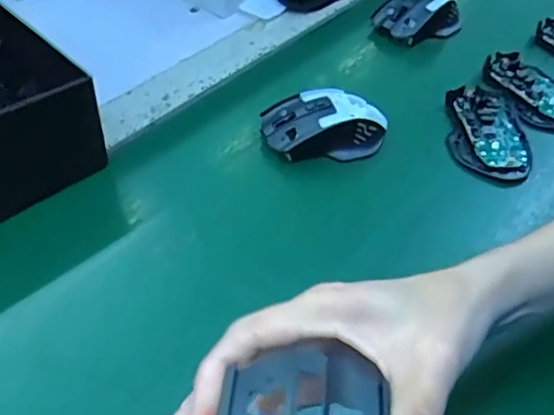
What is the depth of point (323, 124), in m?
0.485
